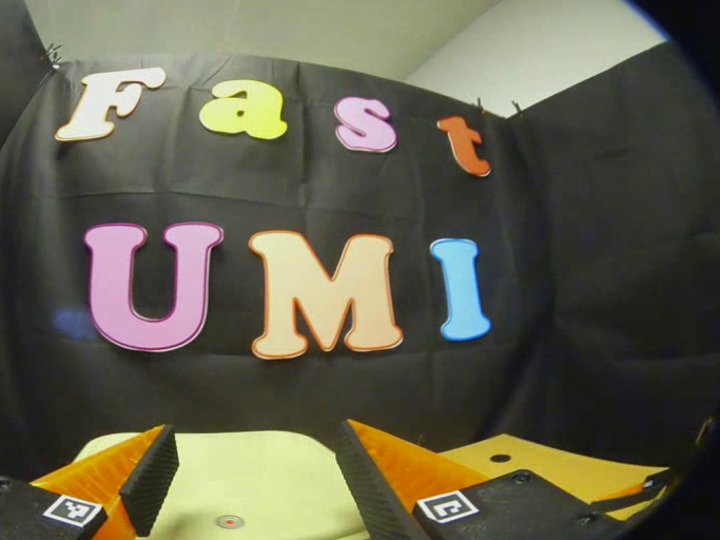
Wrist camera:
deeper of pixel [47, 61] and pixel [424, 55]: pixel [424, 55]
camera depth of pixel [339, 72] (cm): 91.2
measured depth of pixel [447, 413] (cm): 77.8
